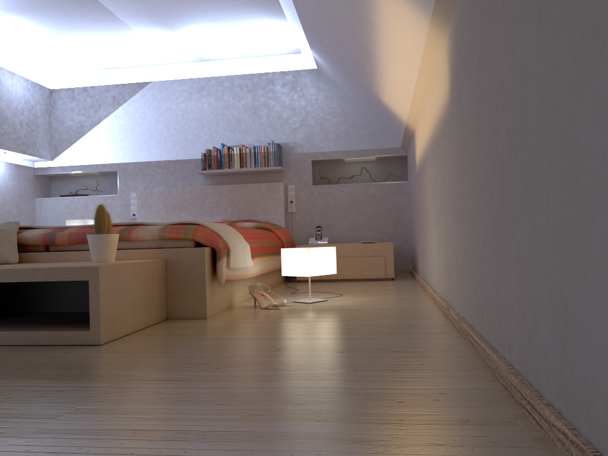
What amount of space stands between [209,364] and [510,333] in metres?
0.90

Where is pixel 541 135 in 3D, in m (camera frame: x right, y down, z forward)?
(0.46, -0.18, 1.02)

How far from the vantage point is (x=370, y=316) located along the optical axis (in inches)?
101

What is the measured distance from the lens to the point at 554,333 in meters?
0.98

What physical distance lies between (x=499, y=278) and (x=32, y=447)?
1166 millimetres

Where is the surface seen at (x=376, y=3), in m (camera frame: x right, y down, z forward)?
(0.36, -1.12, 2.63)

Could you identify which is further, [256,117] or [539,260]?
[256,117]

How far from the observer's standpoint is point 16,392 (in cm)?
141

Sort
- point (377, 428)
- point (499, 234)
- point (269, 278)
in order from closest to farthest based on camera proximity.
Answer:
point (377, 428), point (499, 234), point (269, 278)

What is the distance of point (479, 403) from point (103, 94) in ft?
19.1

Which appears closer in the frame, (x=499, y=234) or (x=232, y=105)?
(x=499, y=234)

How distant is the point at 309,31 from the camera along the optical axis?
4436mm

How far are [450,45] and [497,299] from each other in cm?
119

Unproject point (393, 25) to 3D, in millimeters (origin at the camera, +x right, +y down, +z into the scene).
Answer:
(458, -1033, 2682)

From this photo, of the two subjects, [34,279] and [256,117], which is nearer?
[34,279]

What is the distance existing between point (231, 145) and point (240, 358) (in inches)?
169

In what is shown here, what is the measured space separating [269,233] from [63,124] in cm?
318

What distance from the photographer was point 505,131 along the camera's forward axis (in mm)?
1304

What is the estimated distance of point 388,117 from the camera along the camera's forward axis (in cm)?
474

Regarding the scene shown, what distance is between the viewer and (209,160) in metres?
5.59

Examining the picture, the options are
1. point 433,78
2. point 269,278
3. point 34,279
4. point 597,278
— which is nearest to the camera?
point 597,278

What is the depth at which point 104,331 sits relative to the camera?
2.05 metres

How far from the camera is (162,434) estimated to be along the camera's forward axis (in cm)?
106
